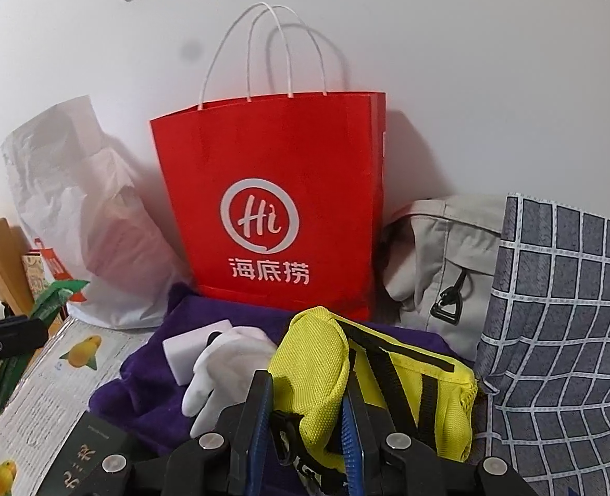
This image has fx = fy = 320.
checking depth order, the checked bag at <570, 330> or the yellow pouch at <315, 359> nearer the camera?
yellow pouch
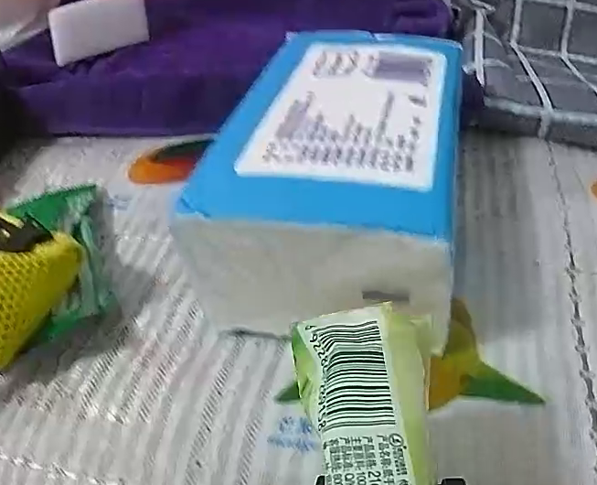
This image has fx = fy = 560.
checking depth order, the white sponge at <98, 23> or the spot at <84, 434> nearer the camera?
spot at <84, 434>
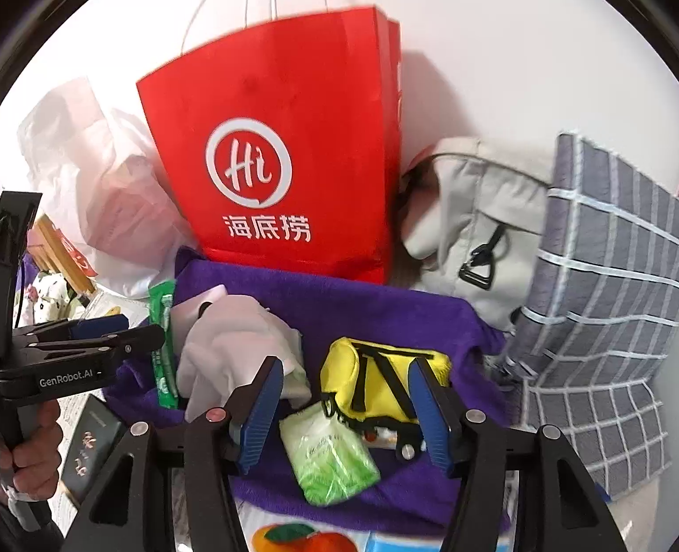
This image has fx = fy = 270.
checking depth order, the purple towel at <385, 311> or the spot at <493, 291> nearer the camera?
spot at <493, 291>
